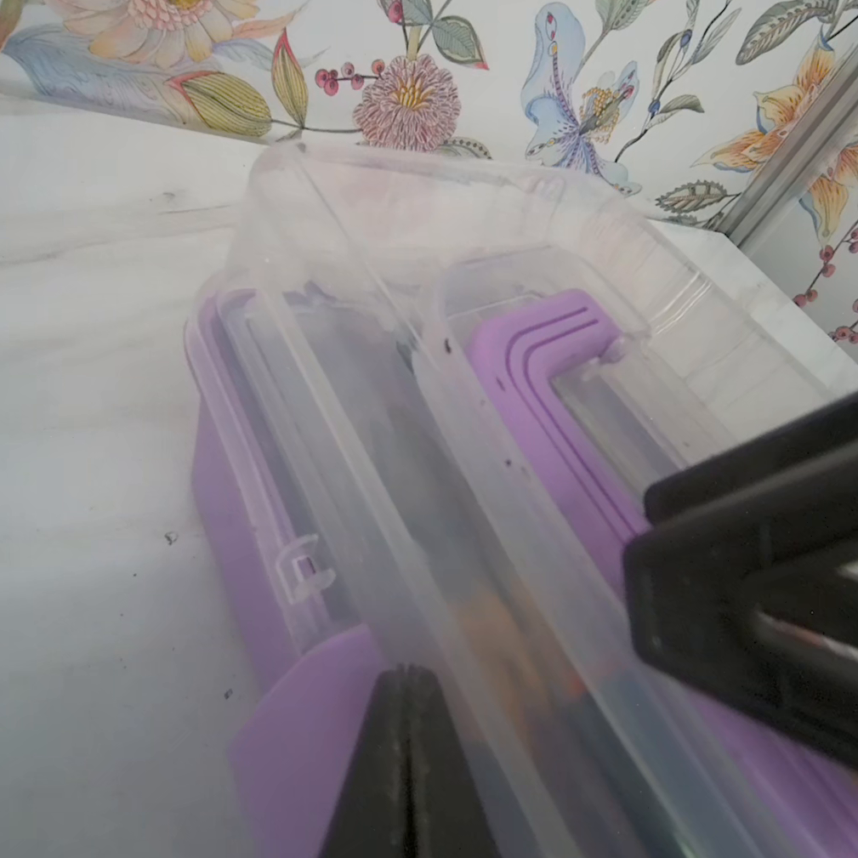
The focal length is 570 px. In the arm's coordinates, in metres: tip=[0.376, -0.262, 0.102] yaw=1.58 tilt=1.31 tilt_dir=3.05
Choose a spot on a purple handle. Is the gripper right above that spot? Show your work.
Purple handle: at (533, 342)
Going straight down, the gripper lands at: (276, 846)
Gap right in the picture ≈ 0.020 m
Gap up in the picture ≈ 0.064 m
Picture right, in the arm's axes = (cos(yaw), sin(yaw)) = (cos(1.58), sin(1.58)) = (-0.009, 1.000)
Picture up, in the arm's axes = (-sin(yaw), cos(yaw)) = (-1.000, -0.009)
Move = gap right × picture right + gap up × picture up = 0.020 × (-0.009, 1.000) + 0.064 × (-1.000, -0.009) = (-0.064, 0.019) m
New position = tip + move = (0.376, -0.262) + (-0.064, 0.019) = (0.312, -0.243) m
Length of the move = √((-0.064)² + 0.019²) = 0.067 m
Lined up (within 0.02 m)? 0.067 ≥ 0.02, so no
